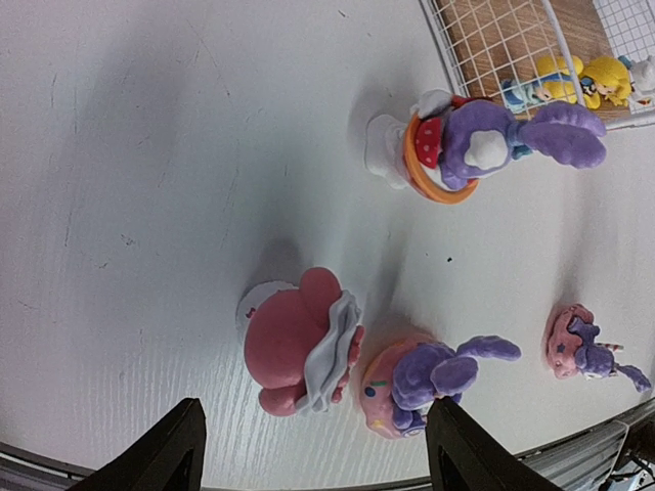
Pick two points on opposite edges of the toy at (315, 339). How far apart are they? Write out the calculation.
True size ≈ 4.3 cm
Endpoints: (246, 361), (361, 326)
Apparent size = sqrt((361 - 246)^2 + (361 - 326)^2) = 120 px
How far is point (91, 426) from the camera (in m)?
0.133
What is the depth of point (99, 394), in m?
0.135
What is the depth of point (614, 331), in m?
0.283
